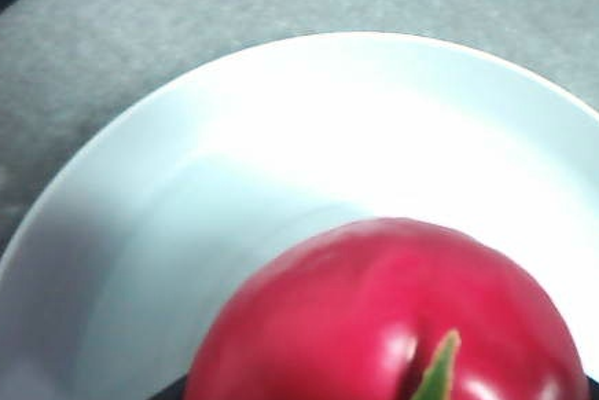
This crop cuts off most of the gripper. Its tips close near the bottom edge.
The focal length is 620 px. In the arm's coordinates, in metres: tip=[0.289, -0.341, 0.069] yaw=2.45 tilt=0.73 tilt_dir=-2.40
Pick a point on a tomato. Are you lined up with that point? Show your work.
Tomato: pixel (320, 353)
Spot straight below the gripper: (389, 387)
Offset right in the picture ≈ -0.014 m
Offset up in the picture ≈ 0.001 m
Picture right, in the arm's axes = (cos(yaw), sin(yaw)) = (cos(2.45), sin(2.45)) = (-0.770, 0.638)
Picture up, in the arm's axes = (-sin(yaw), cos(yaw)) = (-0.638, -0.770)
Move = offset right × picture right + offset up × picture up = -0.014 × (-0.770, 0.638) + 0.001 × (-0.638, -0.770) = (0.010, -0.010) m
Goal = tip + move = (0.289, -0.341) + (0.010, -0.010) = (0.299, -0.351) m
Distance to move = √(0.010² + (-0.010)²) = 0.014 m
Lined up (within 0.02 m)? 0.014 < 0.02, so yes
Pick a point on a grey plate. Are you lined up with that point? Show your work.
Grey plate: pixel (283, 140)
Spot straight below the gripper: (389, 387)
Offset right in the picture ≈ -0.025 m
Offset up in the picture ≈ 0.071 m
Picture right, in the arm's axes = (cos(yaw), sin(yaw)) = (cos(2.45), sin(2.45)) = (-0.770, 0.638)
Picture up, in the arm's axes = (-sin(yaw), cos(yaw)) = (-0.638, -0.770)
Move = offset right × picture right + offset up × picture up = -0.025 × (-0.770, 0.638) + 0.071 × (-0.638, -0.770) = (-0.026, -0.071) m
Goal = tip + move = (0.289, -0.341) + (-0.026, -0.071) = (0.263, -0.412) m
Distance to move = √((-0.026)² + (-0.071)²) = 0.076 m
Lined up (within 0.02 m)? 0.076 ≥ 0.02, so no
